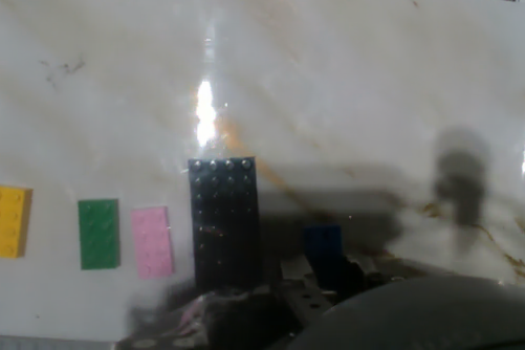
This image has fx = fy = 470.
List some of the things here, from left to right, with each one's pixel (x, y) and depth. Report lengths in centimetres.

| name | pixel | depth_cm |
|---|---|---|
| green lego brick | [99, 219] | 21.8 |
| pink lego brick | [150, 228] | 21.9 |
| black lego brick | [226, 237] | 22.6 |

